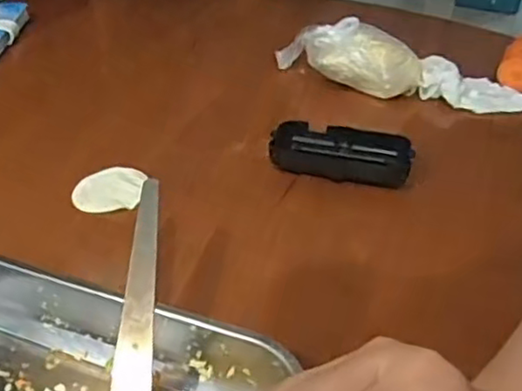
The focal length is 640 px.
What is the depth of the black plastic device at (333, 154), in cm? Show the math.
Edge pixels: (268, 144), (412, 164)
Physical size ~ 11.9 cm
Size in pixels = sqrt((412 - 268)**2 + (164 - 144)**2) = 145 px
Depth = focal length * physical size / size in pixels = 640 * 11.9 / 145 = 52.5 cm
